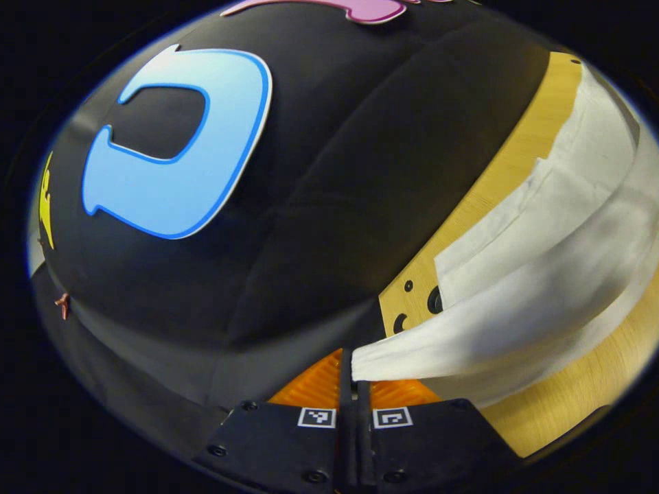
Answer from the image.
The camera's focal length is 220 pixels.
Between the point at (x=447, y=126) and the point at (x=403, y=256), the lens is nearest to the point at (x=447, y=126).
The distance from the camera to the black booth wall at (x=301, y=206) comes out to 25.7 cm.
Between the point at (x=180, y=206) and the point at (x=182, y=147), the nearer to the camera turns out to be the point at (x=182, y=147).
